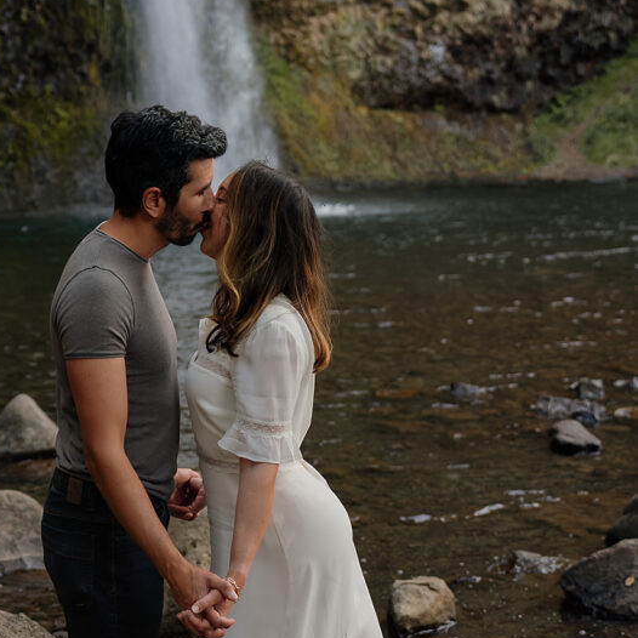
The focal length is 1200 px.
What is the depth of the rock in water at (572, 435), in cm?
820.3
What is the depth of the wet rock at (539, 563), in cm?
629.7
